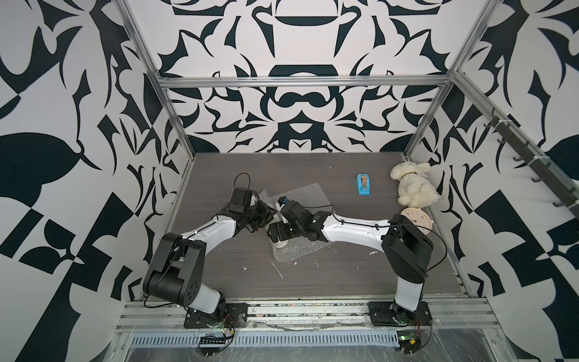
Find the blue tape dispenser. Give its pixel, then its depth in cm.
(363, 180), 106.4 cm
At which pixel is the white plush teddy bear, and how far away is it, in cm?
(416, 189), 95.6 cm
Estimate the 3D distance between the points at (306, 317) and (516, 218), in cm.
70.9
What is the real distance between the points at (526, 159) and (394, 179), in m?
0.499
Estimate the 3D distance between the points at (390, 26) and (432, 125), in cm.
51.2
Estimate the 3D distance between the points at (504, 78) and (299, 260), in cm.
90.9
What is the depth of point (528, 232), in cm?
64.1
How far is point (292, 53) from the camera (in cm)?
88.1
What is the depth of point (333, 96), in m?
1.027
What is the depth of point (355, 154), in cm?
124.4
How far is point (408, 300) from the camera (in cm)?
61.4
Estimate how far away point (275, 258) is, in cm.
82.9
